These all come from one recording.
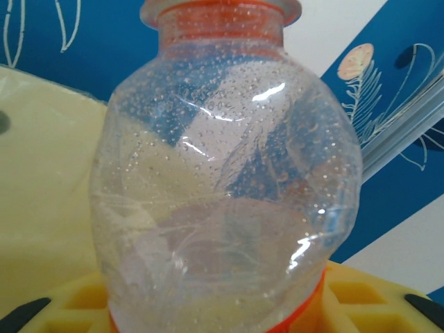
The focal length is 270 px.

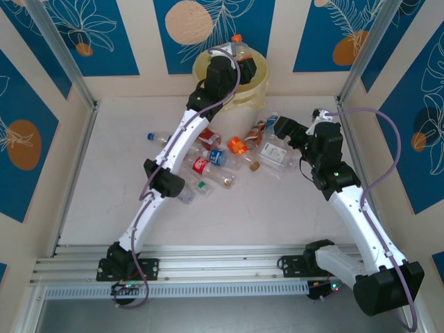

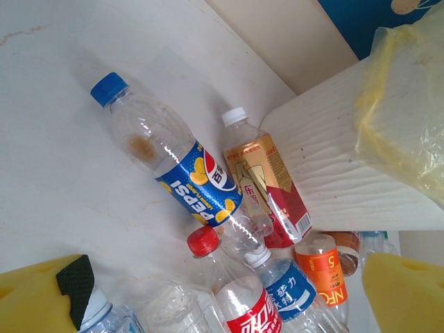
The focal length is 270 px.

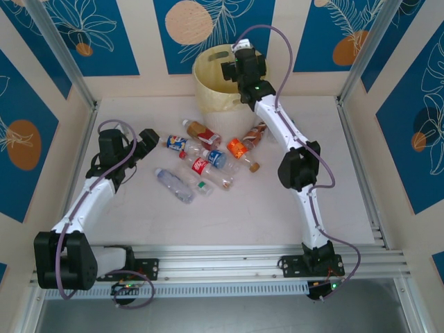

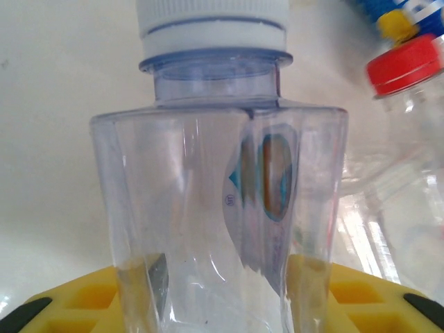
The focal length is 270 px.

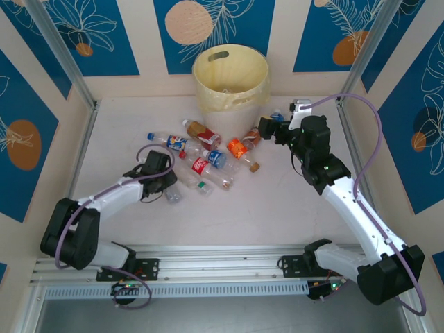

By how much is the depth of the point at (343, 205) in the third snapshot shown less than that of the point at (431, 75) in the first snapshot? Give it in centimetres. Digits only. 9.8
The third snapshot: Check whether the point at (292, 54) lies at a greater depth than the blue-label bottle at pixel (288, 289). yes
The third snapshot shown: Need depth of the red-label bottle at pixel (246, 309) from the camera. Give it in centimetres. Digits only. 25.6
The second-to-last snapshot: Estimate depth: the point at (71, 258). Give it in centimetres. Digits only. 11.4
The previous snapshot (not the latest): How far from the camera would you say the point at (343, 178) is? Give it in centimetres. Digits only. 15.6
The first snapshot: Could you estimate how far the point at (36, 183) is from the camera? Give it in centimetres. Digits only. 21.1
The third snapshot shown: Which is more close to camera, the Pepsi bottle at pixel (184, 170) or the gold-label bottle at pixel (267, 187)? Pepsi bottle
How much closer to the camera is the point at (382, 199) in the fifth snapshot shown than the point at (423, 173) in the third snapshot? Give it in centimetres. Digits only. 6.9
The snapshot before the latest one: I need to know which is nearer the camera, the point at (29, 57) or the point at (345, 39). point at (29, 57)
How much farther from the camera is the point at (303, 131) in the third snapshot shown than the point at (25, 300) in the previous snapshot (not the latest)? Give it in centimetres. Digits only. 24.3
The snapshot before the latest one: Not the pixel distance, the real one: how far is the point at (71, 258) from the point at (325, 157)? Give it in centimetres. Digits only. 13.4
